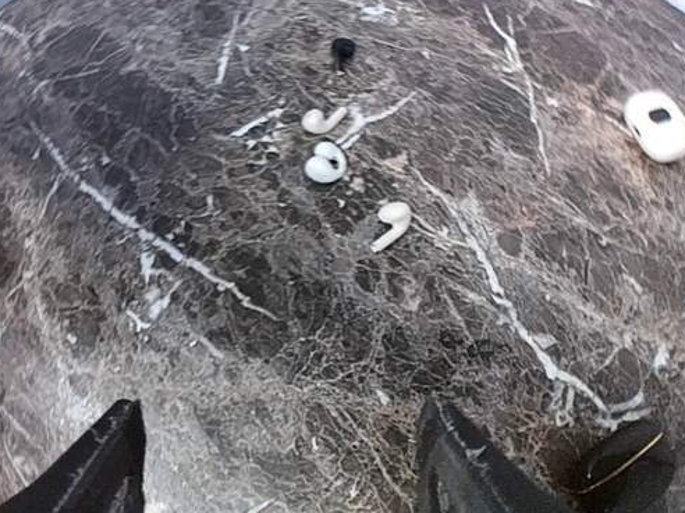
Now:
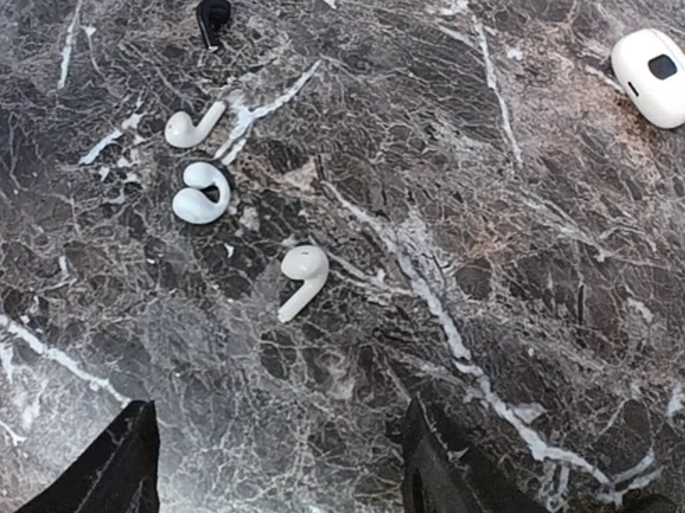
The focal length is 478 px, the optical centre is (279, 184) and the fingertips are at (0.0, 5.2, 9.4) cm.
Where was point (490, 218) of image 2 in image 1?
[524, 205]
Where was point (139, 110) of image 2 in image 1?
[282, 106]
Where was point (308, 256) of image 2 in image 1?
[398, 208]
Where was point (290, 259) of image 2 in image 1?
[385, 209]
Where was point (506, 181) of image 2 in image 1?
[537, 183]
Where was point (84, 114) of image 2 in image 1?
[237, 103]
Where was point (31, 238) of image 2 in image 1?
[184, 181]
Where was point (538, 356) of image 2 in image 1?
[553, 301]
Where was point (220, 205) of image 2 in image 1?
[339, 171]
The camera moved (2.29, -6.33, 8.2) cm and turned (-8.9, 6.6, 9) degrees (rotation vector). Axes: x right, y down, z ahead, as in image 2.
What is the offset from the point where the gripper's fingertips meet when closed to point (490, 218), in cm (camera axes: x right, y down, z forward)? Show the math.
Same point in image 1: (524, 205)
Lens distortion: large, but it mostly cancels out here
Without the rotation = (524, 205) rotated by (8.9, -6.6, -9) degrees = (455, 99)
Parallax in y = 99 - 218 = -119 px
Pixels from centre = 99 - 184 = -85 px
Depth = (focal length · move down - pixels from centre · move ahead) / parallax = (478 · (-6.33) - (-85) · 8.2) / (-119) = (-3025.74 - (-697)) / (-119) = -2328.74 / (-119) = 19.6 cm
Right of the camera ≈ 9.3 cm
Down from the camera ≈ 1.5 cm
From the fingertips = (right, down, depth) - fingertips = (9.3, 1.5, 19.6) - (0.0, 5.2, 9.4) = (9.3, -3.7, 10.2) cm
If I closed now, would that point be between the fingertips? no
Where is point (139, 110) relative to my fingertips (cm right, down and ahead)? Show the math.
Same point in image 1: (282, 106)
Lens distortion: small
Without the rotation = (282, 106) rotated by (8.9, -6.6, -9) degrees = (207, 31)
Parallax in y = 31 - 110 = -79 px
Pixels from centre = 31 - 184 = -153 px
Depth = (focal length · move down - pixels from centre · move ahead) / parallax = (478 · (-6.33) - (-153) · 8.2) / (-79) = (-3025.74 - (-1254.6)) / (-79) = -1771.14 / (-79) = 22.4 cm
Right of the camera ≈ -6.8 cm
Down from the camera ≈ -3.6 cm
From the fingertips = (right, down, depth) - fingertips = (-6.8, -3.6, 22.4) - (0.0, 5.2, 9.4) = (-6.8, -8.8, 13.0) cm
If I closed now, would that point be between the fingertips? no
